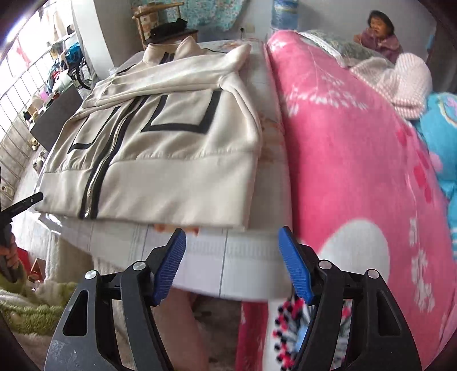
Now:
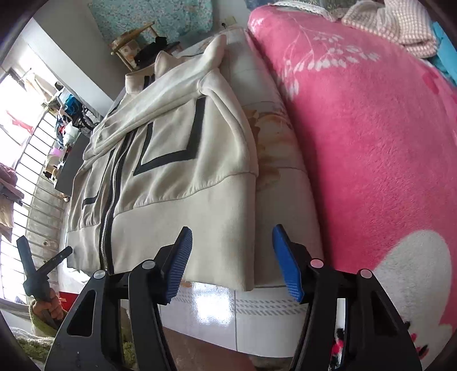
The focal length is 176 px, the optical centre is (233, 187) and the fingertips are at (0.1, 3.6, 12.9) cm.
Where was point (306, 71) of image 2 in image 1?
[307, 100]
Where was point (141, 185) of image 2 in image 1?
[149, 142]
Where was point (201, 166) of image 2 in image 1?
[212, 140]
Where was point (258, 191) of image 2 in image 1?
[258, 167]
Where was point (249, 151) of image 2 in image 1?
[259, 139]
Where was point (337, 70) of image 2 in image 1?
[330, 108]
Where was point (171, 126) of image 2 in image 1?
[186, 104]
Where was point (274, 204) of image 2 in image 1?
[266, 180]
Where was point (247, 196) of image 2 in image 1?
[252, 167]
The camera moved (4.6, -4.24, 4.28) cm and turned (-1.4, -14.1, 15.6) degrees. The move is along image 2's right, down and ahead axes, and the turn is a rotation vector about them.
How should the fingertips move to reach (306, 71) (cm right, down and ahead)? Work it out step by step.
Same point in image 1: (307, 100)
Lens distortion: too large to triangulate
Depth by eye ≈ 17.9 cm
Right of the camera ≈ 9.5 cm
Down from the camera ≈ -15.2 cm
Offset = (right, down, depth) - fingertips = (9.5, -15.2, 17.9) - (0.1, 3.6, 12.9) = (9.4, -18.8, 5.0) cm
If I closed now, would that point be between the fingertips? no
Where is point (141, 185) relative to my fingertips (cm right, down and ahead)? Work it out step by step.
Same point in image 1: (149, 142)
Lens distortion: significant, but it mostly cancels in the depth
Without the rotation = (149, 142) rotated by (1.4, 14.1, -15.6) degrees = (188, 158)
Disparity in x = 188 - 141 = 47 px
Pixels from centre = 188 - 233 = -45 px
Depth = (focal length × move right - pixels from centre × move ahead) / disparity = (176 × 4.6 - (-45) × 4.28) / 47 = (809.6 - (-192.6)) / 47 = 1002.2 / 47 = 21.3 cm
Right of the camera ≈ -12.3 cm
Down from the camera ≈ -0.2 cm
Offset = (right, down, depth) - fingertips = (-12.3, -0.2, 21.3) - (0.1, 3.6, 12.9) = (-12.4, -3.8, 8.4) cm
If I closed now, would that point be between the fingertips? no
